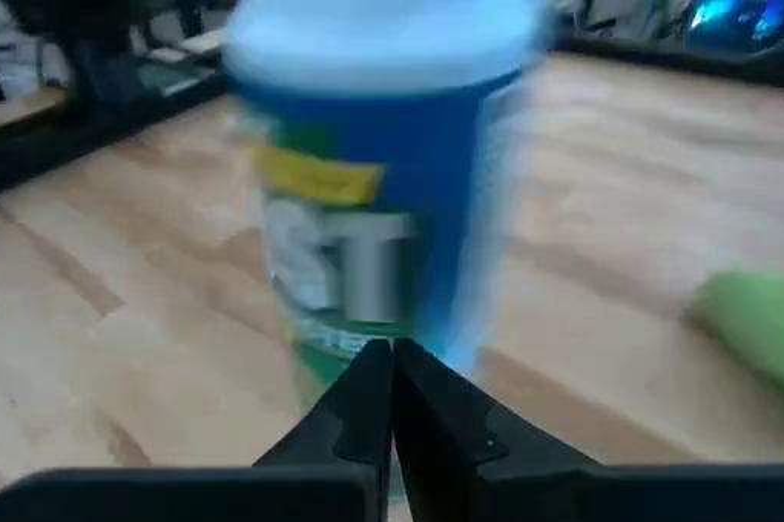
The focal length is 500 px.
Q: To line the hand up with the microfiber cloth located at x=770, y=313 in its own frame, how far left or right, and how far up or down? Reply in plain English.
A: Shift 16.1 cm right and 2.8 cm down.
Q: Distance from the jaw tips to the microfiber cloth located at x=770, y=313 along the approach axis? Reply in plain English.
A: 8.7 cm from the fingertips.
